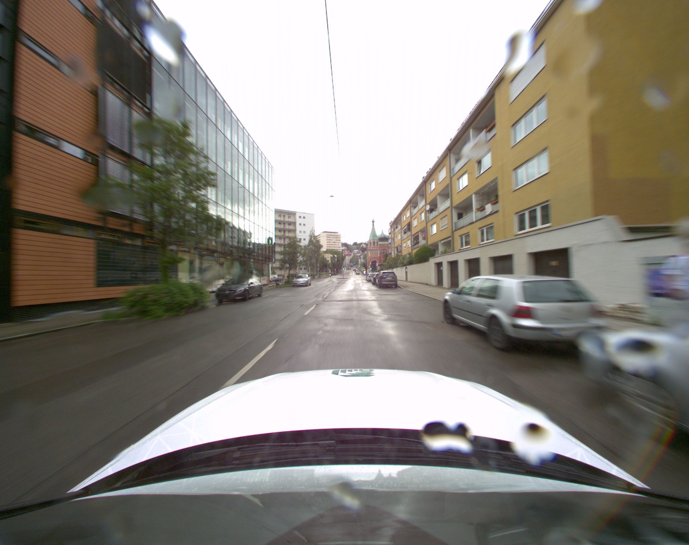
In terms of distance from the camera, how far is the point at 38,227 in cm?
986

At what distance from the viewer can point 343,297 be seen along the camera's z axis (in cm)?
1601

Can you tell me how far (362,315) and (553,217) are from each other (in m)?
11.7

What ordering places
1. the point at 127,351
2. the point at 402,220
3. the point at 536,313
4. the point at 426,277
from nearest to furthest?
the point at 536,313, the point at 127,351, the point at 426,277, the point at 402,220

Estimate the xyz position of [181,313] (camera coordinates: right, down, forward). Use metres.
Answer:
(-6.96, 1.75, 10.72)

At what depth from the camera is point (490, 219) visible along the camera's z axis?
19.8 m

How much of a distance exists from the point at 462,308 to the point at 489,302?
114 cm

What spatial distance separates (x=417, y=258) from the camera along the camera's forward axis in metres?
30.7

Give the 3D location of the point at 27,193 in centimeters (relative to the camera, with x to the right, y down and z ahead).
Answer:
(-1148, -271, 919)

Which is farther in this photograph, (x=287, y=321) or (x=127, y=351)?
(x=287, y=321)

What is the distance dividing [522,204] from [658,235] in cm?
874

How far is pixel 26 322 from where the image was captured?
9092 millimetres

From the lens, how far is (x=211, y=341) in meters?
6.31

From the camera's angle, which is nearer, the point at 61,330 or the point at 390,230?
the point at 61,330

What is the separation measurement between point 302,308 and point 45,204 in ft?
34.0

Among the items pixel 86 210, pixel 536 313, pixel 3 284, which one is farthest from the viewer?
pixel 86 210

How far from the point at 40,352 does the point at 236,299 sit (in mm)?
9077

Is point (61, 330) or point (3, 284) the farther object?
point (3, 284)

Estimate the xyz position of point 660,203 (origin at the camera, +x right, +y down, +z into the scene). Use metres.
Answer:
(13.42, -2.88, 11.13)

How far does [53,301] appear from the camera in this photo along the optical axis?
9894 mm

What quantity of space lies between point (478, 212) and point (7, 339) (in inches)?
1021

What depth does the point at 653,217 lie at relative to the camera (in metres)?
11.1

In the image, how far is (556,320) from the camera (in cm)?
447
